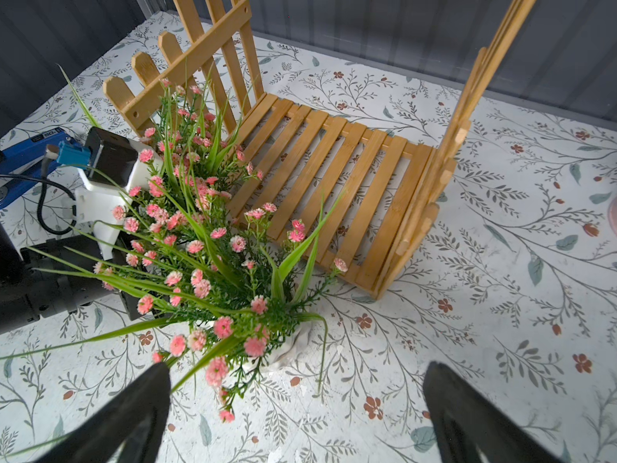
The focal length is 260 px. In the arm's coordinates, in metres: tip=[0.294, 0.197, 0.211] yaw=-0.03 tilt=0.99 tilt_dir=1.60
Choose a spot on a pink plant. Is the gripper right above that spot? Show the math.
Pink plant: at (223, 324)
Spot straight below the gripper: (319, 388)
Gap right in the image ~ -0.050 m
Gap up in the image ~ 0.027 m
Image right, in the arm's axes = (cos(yaw), sin(yaw)) = (cos(-0.03), sin(-0.03)) = (1.000, -0.030)
Image up, in the arm's axes = (-sin(yaw), cos(yaw)) = (0.030, 1.000)
Move = gap right * image right + gap up * image up = -0.050 * (1.000, -0.030) + 0.027 * (0.030, 1.000) = (-0.049, 0.029) m
Target = tip + move = (0.294, 0.197) + (-0.049, 0.029) = (0.245, 0.226) m
Length of the move = sqrt((-0.049)**2 + 0.029**2) = 0.057 m
Lined up (within 0.02 m)? 0.057 >= 0.02, so no
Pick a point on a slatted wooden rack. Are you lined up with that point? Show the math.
Slatted wooden rack: at (228, 25)
Spot straight below the gripper: (319, 388)
Gap right in the image ~ -0.102 m
Gap up in the image ~ 0.361 m
Image right, in the arm's axes = (cos(yaw), sin(yaw)) = (cos(-0.03), sin(-0.03)) = (1.000, -0.030)
Image up, in the arm's axes = (-sin(yaw), cos(yaw)) = (0.030, 1.000)
Move = gap right * image right + gap up * image up = -0.102 * (1.000, -0.030) + 0.361 * (0.030, 1.000) = (-0.091, 0.364) m
Target = tip + move = (0.294, 0.197) + (-0.091, 0.364) = (0.203, 0.561) m
Length of the move = sqrt((-0.091)**2 + 0.364**2) = 0.375 m
Lined up (within 0.02 m)? 0.375 >= 0.02, so no
